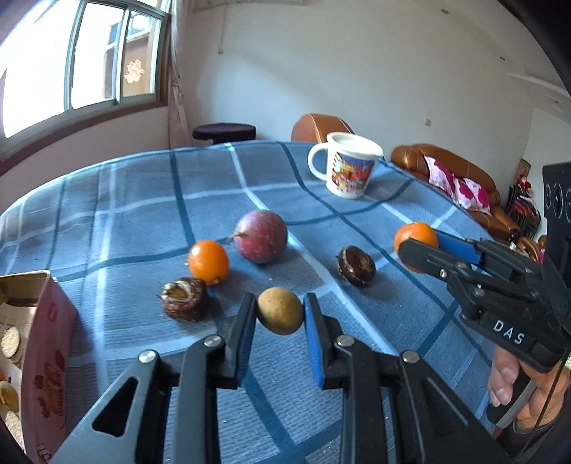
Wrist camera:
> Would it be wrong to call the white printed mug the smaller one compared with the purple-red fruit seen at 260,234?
yes
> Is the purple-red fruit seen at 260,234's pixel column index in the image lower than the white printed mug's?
yes
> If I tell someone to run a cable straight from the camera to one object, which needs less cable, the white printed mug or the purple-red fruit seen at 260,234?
the purple-red fruit
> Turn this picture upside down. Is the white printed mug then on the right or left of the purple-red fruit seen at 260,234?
left
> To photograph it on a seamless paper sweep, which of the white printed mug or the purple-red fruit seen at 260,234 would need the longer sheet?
the white printed mug
